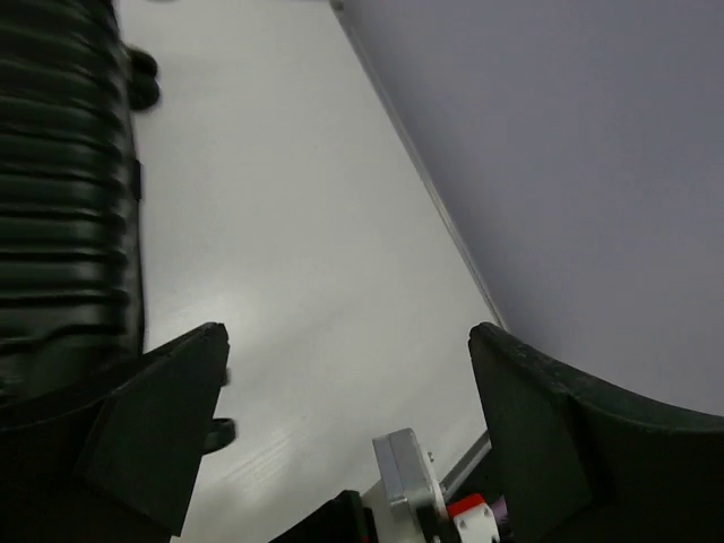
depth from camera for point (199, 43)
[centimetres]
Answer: Approx. 55 cm
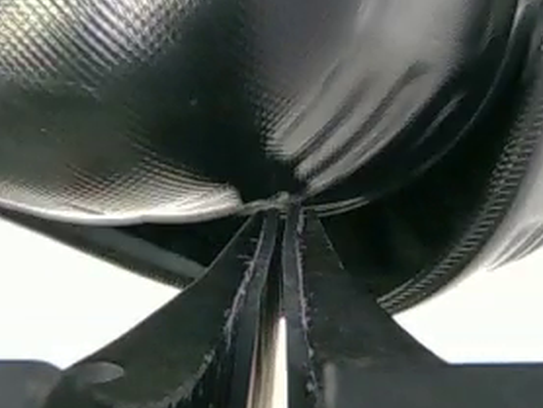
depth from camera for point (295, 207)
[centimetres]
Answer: Approx. 14 cm
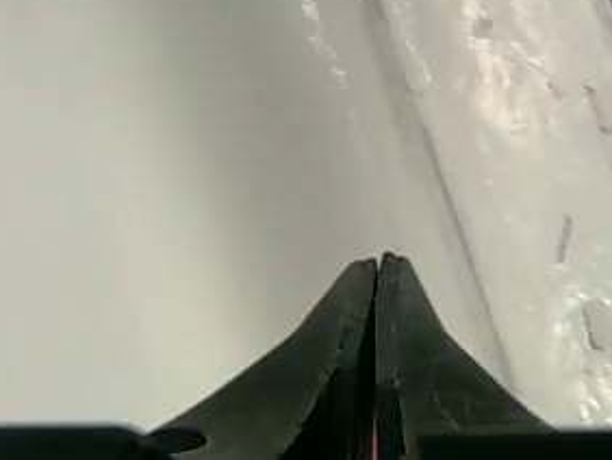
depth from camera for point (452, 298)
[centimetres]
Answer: Approx. 36 cm
